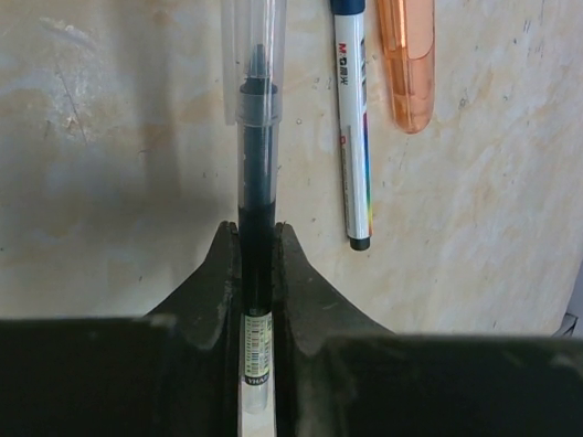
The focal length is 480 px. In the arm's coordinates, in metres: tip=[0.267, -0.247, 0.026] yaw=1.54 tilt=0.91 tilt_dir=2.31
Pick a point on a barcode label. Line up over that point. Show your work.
Barcode label: pixel (256, 323)
Where the gripper would land: (229, 220)
Gap right in the picture ≈ -0.015 m, ignoring height (the point only appears right of the landing spot because of the viewpoint)
Gap up in the picture ≈ -0.016 m
Picture right, in the arm's axes = (cos(yaw), sin(yaw)) = (cos(1.54), sin(1.54)) = (0.031, 1.000)
Picture up, in the arm's axes = (-sin(yaw), cos(yaw)) = (-1.000, 0.031)
Move = gap right * picture right + gap up * picture up = -0.015 * (0.031, 1.000) + (-0.016) * (-1.000, 0.031) = (0.016, -0.015) m
New position = tip + move = (0.267, -0.247) + (0.016, -0.015) = (0.283, -0.262) m
Distance to move = sqrt(0.016^2 + (-0.015)^2) = 0.022 m
Lined up already (within 0.02 m)? 0.022 >= 0.02, so no
